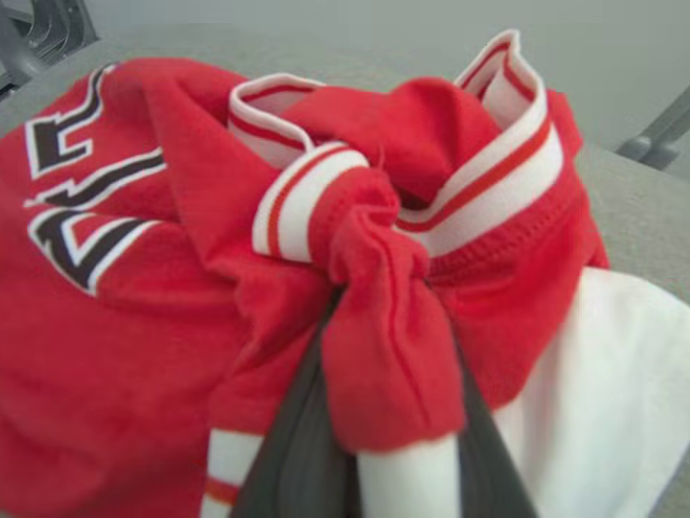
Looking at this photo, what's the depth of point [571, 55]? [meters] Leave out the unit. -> 0.440
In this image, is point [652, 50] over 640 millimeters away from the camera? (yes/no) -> no
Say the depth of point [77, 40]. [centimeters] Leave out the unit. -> 57.2
